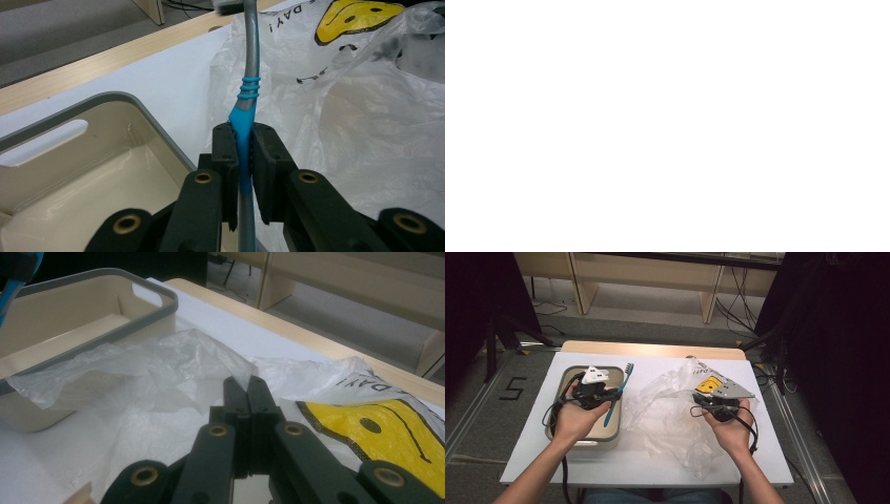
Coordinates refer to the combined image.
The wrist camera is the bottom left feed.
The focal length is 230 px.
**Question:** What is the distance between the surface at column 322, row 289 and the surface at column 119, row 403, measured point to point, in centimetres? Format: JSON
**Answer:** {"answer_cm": 156.8}

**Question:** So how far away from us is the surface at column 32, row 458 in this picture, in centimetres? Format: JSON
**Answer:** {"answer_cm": 24.8}

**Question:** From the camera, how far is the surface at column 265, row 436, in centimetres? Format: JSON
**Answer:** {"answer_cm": 7.8}

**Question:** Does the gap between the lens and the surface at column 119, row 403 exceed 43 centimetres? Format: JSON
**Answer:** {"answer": false}

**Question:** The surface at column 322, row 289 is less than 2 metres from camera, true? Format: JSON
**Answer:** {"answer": true}

